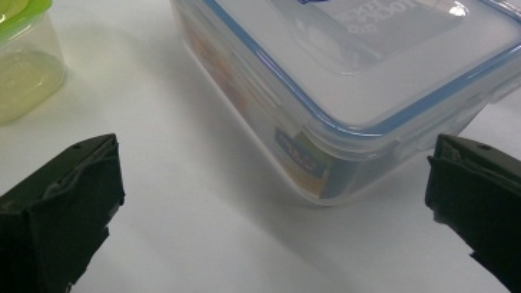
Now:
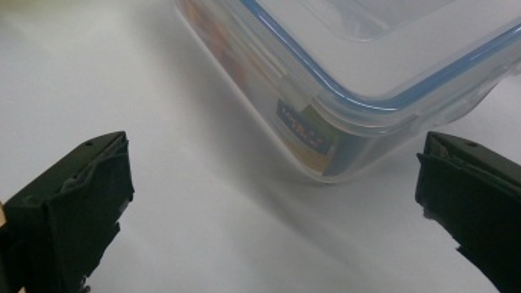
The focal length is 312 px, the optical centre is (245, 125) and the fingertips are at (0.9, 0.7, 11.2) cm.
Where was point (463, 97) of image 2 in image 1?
[441, 124]
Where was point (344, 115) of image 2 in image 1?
[332, 141]
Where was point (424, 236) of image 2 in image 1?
[418, 257]
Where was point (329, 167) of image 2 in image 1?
[325, 190]
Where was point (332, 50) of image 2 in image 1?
[321, 83]
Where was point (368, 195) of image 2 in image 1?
[363, 217]
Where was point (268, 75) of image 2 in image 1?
[264, 105]
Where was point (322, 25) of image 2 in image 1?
[313, 60]
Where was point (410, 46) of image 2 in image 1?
[392, 78]
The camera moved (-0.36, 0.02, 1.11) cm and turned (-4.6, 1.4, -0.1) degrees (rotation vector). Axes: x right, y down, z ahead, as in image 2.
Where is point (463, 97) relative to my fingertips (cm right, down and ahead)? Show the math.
Match in image 1: (441, 124)
Lens distortion: small
With the camera's turn undone = (441, 124) rotated by (4.6, -1.4, 0.1) degrees = (431, 99)
Disparity in x = 431 - 463 = -32 px
Pixels from centre = 431 - 245 = 186 px
Depth = (focal length × move right - pixels from centre × move ahead) / disparity = (312 × (-0.36) - 186 × 1.11) / (-32) = (-112.32 - 206.46) / (-32) = -318.78 / (-32) = 10.0 cm
Right of the camera = (x - centre x) × depth / focal length = (463 - 245) × 10.0 / 312 = 7.0 cm
Down from the camera = (y - centre y) × depth / focal length = (97 - 125) × 10.0 / 312 = -0.9 cm
From the fingertips = (right, down, depth) - fingertips = (7.0, -0.9, 10.0) - (0.9, 0.7, 11.2) = (6.1, -1.6, -1.2) cm
If I closed now, would that point be between the fingertips? no
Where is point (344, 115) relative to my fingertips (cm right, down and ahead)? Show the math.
Match in image 1: (332, 141)
Lens distortion: small
With the camera's turn undone = (332, 141) rotated by (4.6, -1.4, 0.1) degrees = (324, 116)
Disparity in x = 324 - 344 = -20 px
Pixels from centre = 324 - 245 = 79 px
Depth = (focal length × move right - pixels from centre × move ahead) / disparity = (312 × (-0.36) - 79 × 1.11) / (-20) = (-112.32 - 87.69) / (-20) = -200.01 / (-20) = 10.0 cm
Right of the camera = (x - centre x) × depth / focal length = (344 - 245) × 10.0 / 312 = 3.2 cm
Down from the camera = (y - centre y) × depth / focal length = (115 - 125) × 10.0 / 312 = -0.3 cm
From the fingertips = (right, down, depth) - fingertips = (3.2, -0.3, 10.0) - (0.9, 0.7, 11.2) = (2.3, -1.0, -1.2) cm
If I closed now, would that point be between the fingertips? maybe
